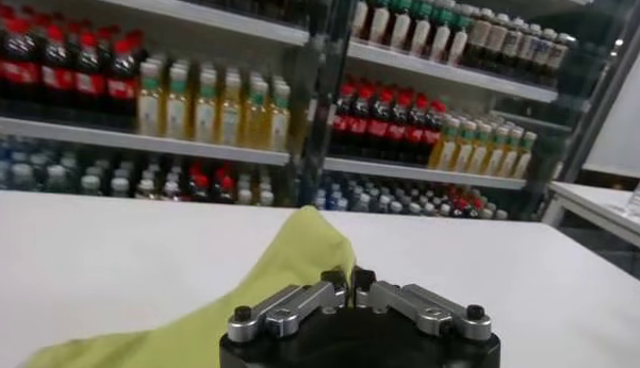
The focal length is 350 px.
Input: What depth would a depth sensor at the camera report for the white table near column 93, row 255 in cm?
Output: 40.2
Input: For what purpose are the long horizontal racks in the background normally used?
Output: Storing and displaying goods
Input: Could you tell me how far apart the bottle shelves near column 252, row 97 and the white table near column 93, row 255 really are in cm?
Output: 72.8
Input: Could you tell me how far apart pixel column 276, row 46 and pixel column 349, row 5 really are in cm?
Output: 44.1
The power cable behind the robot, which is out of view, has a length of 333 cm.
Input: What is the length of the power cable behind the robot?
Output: The power cable behind the robot is 333 cm long.
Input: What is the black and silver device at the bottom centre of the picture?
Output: A robotic gripper
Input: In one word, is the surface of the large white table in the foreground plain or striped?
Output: Plain
